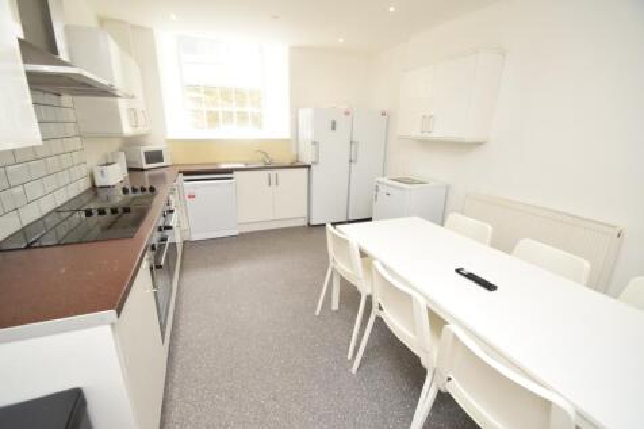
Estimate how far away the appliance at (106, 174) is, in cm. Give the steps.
Edges: (92, 174), (123, 174)
True size ≈ 27.0 cm
Size in pixels = 123 − 92 = 31 px
Focal length ≈ 270 px
Distance = focal length × true size / size in pixels = 270 × 27.0 / 31 = 235.2 cm
